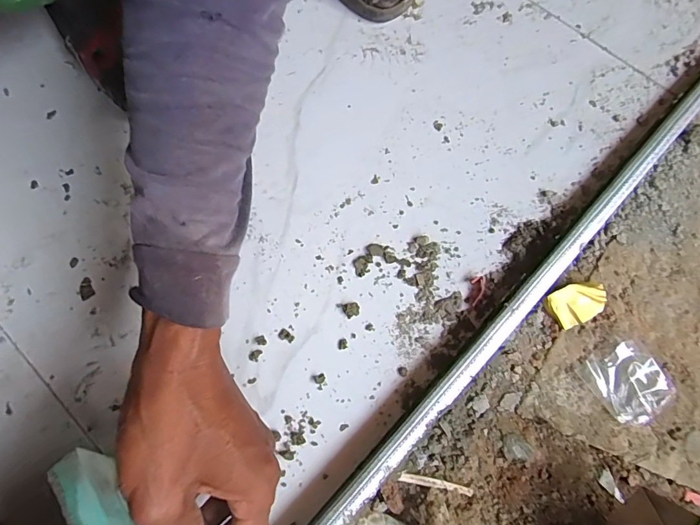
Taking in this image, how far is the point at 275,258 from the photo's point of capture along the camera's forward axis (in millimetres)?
375

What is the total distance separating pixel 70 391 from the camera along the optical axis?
0.34 metres

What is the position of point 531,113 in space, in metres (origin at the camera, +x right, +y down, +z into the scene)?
(0.179, -0.147, 0.408)

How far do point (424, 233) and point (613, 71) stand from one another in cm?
25.7

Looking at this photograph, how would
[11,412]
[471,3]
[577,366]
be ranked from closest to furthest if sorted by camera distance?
[11,412] → [577,366] → [471,3]

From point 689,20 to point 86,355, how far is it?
2.170 ft

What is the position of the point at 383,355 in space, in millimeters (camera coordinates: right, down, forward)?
(28, 78, 347)

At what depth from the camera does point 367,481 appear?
299mm

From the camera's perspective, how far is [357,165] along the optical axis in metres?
0.40

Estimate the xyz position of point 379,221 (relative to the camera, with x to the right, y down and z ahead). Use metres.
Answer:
(0.027, -0.038, 0.381)

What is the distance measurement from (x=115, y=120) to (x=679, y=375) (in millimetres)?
596

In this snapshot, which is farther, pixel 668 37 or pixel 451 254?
pixel 668 37

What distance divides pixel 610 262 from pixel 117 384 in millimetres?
471

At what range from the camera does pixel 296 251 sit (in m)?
0.38

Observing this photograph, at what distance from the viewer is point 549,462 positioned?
37.0 cm

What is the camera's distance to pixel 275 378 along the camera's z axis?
345 millimetres

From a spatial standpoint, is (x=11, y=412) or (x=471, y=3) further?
(x=471, y=3)

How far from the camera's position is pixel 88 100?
0.42 metres

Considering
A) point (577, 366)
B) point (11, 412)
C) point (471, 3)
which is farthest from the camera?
point (471, 3)

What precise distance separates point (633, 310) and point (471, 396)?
0.593 feet

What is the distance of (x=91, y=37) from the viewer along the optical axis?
0.39m

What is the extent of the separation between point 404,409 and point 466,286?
0.12 meters
